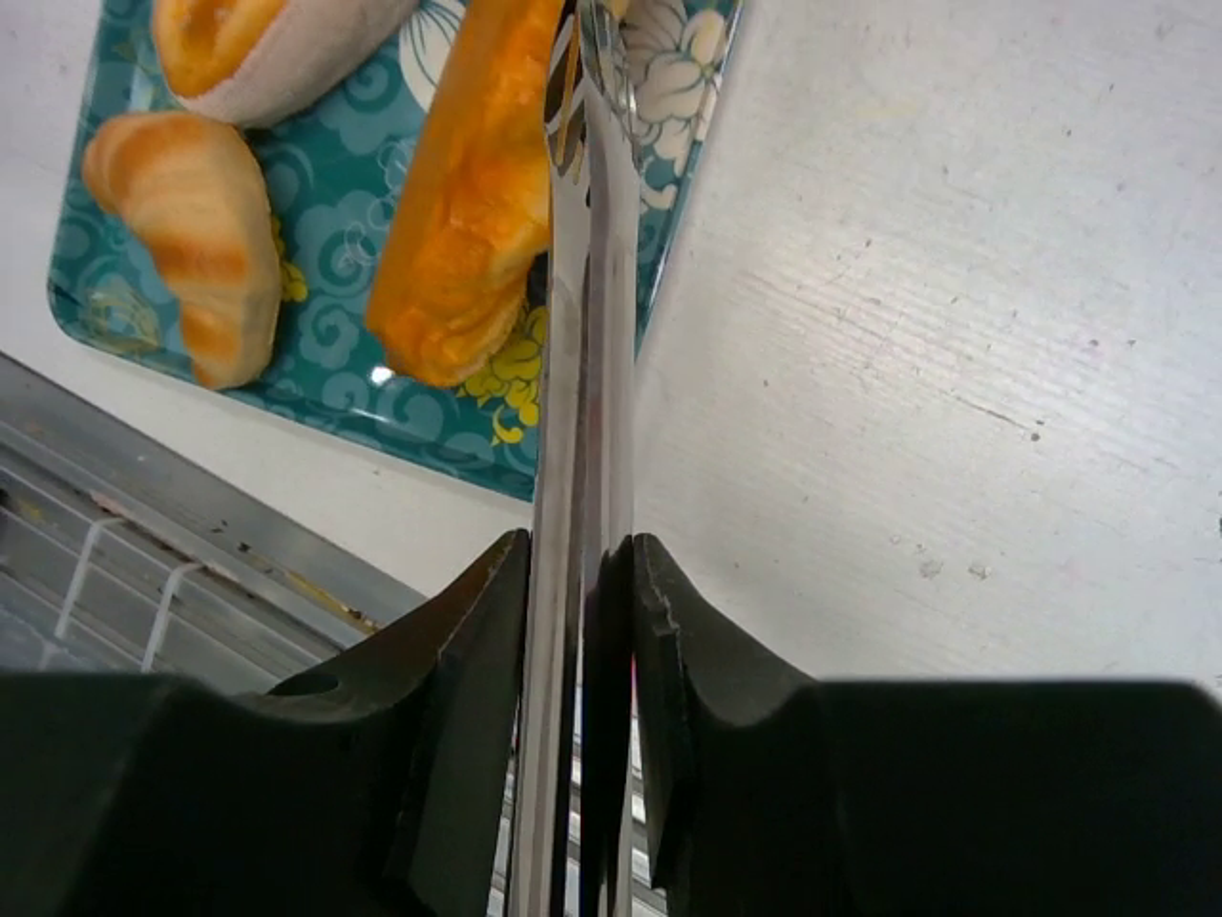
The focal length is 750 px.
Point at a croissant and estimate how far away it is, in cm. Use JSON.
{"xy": [176, 172], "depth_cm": 26.0}
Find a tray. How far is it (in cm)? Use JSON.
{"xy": [337, 161], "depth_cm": 30.1}
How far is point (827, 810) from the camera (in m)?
0.032
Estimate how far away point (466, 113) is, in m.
0.210
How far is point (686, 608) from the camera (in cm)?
10.4
